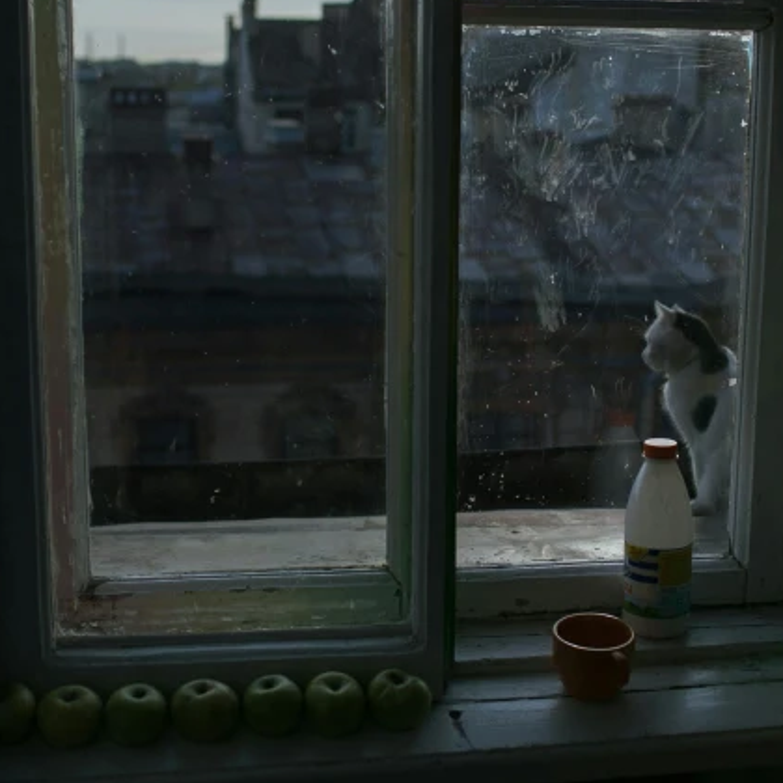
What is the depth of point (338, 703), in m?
1.189
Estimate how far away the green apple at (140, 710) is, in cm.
117.2
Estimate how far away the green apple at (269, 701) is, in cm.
118.7
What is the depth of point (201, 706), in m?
1.180
